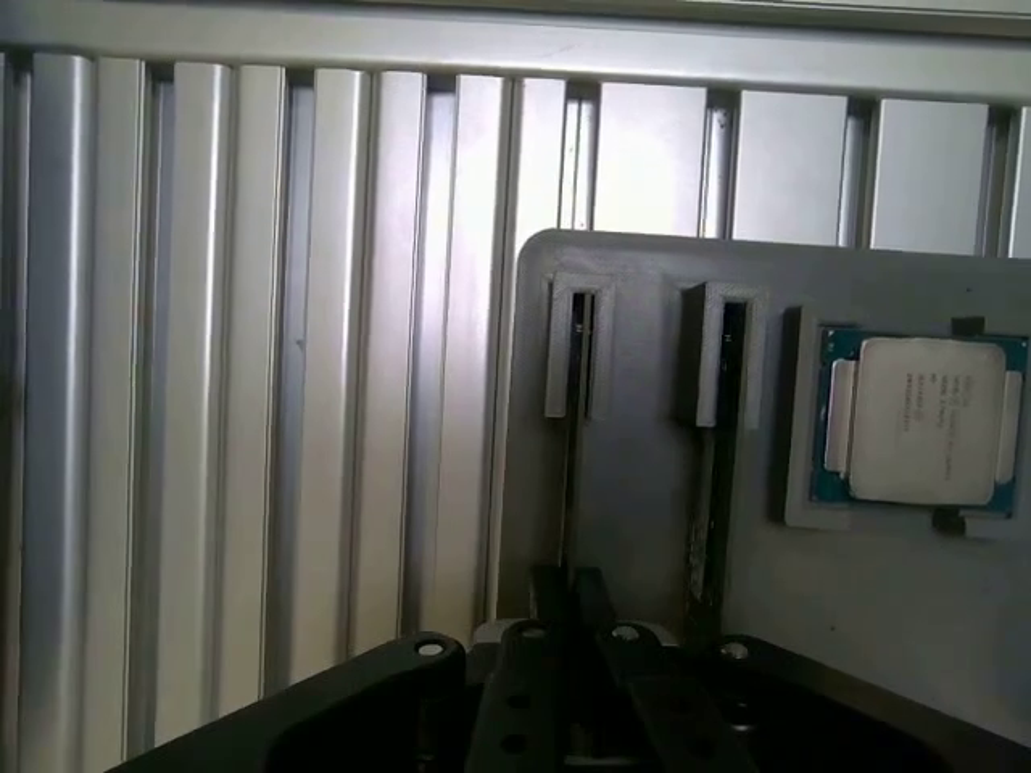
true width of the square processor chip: 5.0 cm.
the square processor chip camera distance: 15.7 cm.
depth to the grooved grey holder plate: 17.2 cm.
